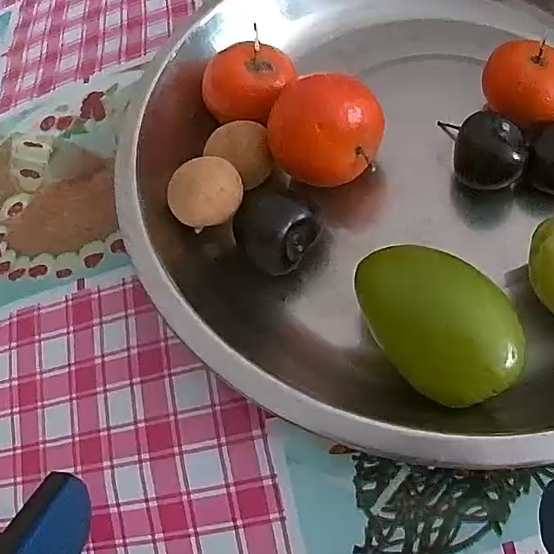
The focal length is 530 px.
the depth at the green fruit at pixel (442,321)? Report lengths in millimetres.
133 mm.
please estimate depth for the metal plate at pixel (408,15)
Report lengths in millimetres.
215 mm.
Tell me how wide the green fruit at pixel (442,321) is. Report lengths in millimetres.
36 mm.
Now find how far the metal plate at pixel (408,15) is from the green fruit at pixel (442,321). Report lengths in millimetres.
165 mm.
